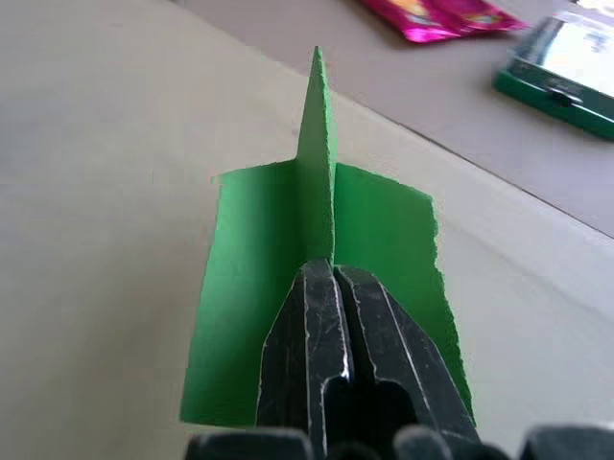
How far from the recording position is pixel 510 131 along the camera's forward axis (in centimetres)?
24.8

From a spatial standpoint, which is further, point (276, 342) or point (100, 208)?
point (100, 208)

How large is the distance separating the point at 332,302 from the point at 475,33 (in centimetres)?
36.0

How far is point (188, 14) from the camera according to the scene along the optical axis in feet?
0.965

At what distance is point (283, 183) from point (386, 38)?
0.229m

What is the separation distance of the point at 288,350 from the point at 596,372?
0.149 metres

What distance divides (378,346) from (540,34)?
350 millimetres

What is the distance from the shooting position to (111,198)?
185 millimetres

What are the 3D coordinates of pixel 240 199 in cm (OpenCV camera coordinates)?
(-2.6, -1.1, 14.7)

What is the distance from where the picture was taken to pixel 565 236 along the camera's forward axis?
0.192m

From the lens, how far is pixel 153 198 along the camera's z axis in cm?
18.7

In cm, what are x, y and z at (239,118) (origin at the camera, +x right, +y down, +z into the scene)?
(-4.1, -6.7, 22.8)

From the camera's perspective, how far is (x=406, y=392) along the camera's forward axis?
0.184 feet

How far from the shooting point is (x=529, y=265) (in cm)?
17.6

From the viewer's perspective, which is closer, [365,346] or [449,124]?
[365,346]

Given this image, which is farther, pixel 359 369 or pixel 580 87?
pixel 580 87

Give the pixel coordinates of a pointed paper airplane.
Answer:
(317,221)

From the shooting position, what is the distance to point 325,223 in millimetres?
106
